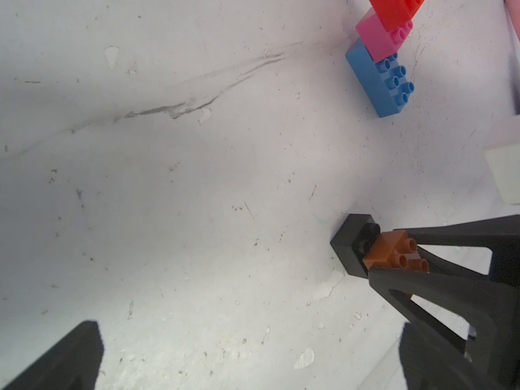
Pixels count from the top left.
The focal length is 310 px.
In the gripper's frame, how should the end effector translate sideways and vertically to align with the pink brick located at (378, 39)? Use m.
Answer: right 0.092 metres, up 0.064 metres
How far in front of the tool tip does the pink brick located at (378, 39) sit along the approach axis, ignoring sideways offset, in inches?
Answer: roughly 7.2 inches
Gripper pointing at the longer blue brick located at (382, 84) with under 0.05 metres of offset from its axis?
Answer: nope
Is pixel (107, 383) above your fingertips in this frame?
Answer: nope
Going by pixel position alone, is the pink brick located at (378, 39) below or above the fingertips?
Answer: above
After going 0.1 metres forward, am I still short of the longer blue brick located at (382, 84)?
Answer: yep
